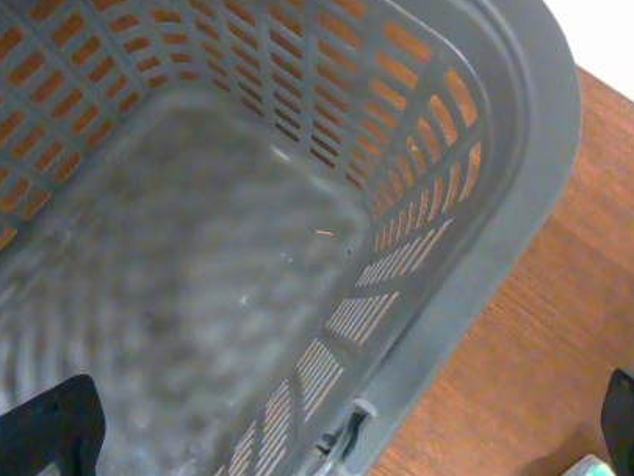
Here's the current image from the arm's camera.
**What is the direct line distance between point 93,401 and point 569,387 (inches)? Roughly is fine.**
~17 inches

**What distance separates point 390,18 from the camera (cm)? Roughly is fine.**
~21 centimetres

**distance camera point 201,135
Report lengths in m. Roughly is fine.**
~0.44 metres

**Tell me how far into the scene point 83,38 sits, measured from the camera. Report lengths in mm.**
~337 millimetres

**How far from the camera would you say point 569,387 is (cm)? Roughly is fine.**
~42 centimetres

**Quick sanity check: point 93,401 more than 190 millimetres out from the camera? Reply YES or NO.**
NO

